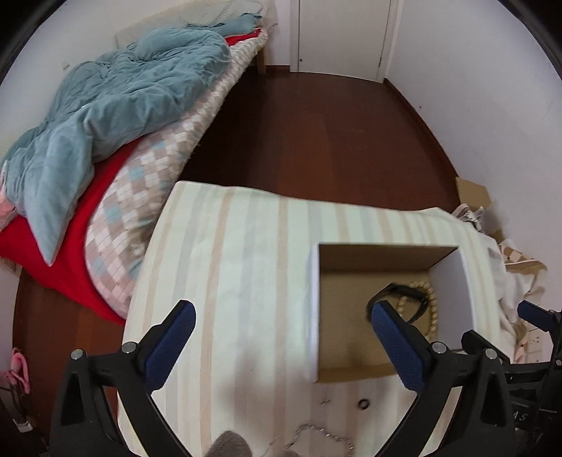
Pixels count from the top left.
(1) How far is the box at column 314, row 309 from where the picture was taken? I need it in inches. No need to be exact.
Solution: Its depth is about 6 in.
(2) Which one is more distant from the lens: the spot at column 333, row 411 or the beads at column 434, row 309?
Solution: The beads at column 434, row 309 is deeper.
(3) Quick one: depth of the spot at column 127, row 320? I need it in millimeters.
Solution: I'd say 218 mm.
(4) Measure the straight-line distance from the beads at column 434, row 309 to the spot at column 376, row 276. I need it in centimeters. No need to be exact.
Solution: About 10 cm.
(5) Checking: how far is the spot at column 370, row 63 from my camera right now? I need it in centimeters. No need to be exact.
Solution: Somewhere near 146 cm.
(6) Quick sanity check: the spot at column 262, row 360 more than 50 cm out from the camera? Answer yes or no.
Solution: no
